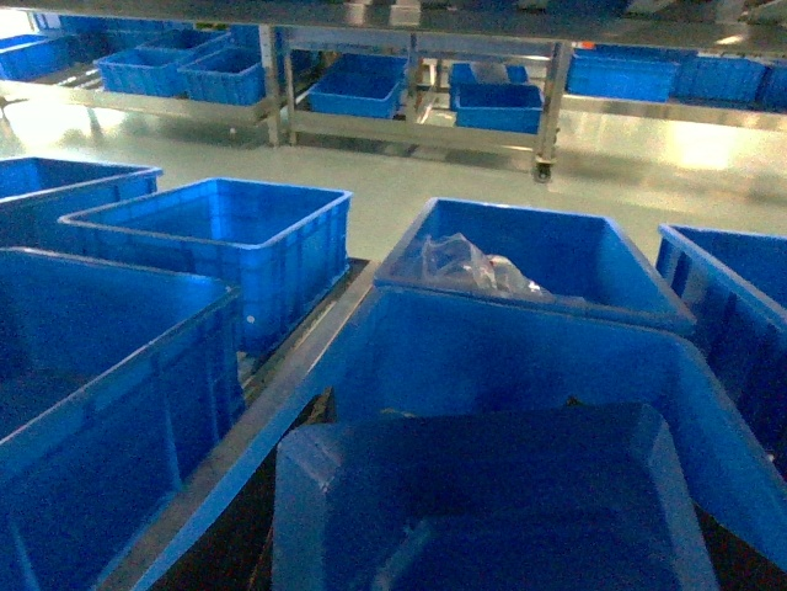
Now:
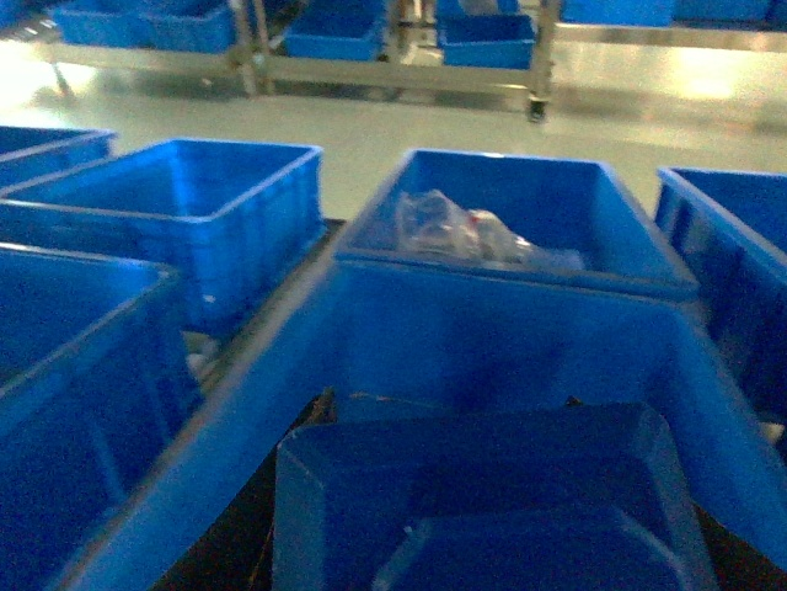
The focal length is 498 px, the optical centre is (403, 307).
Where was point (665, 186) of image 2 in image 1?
[665, 241]
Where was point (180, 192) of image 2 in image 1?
[217, 227]
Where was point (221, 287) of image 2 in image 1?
[263, 309]
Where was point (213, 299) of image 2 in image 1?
[253, 320]
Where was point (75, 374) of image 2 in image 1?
[159, 365]
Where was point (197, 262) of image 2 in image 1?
[244, 285]
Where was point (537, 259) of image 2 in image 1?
[550, 296]
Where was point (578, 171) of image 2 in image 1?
[586, 224]
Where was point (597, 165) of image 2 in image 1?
[602, 219]
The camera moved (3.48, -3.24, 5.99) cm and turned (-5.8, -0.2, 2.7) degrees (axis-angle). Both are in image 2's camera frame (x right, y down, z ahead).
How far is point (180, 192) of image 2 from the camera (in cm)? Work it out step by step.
In image 1: (217, 227)
Lens distortion: small
Without the rotation = (217, 227) rotated by (5.8, 0.2, -2.7) degrees = (210, 183)
Shift in x = 210 - 180 = 30 px
Pixels from centre = 210 - 403 = -193 px
Depth = (focal length · move right - pixels from centre · move ahead) / shift = (498 · 3.48 - (-193) · 5.99) / 30 = (1733.04 - (-1156.07)) / 30 = 2889.11 / 30 = 96.3 cm
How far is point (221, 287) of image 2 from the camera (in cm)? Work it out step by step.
In image 1: (263, 309)
Lens distortion: small
Without the rotation = (263, 309) rotated by (5.8, 0.2, -2.7) degrees = (263, 265)
Shift in x = 263 - 221 = 42 px
Pixels from centre = 263 - 403 = -140 px
Depth = (focal length · move right - pixels from centre · move ahead) / shift = (498 · 3.48 - (-140) · 5.99) / 42 = (1733.04 - (-838.6)) / 42 = 2571.64 / 42 = 61.2 cm
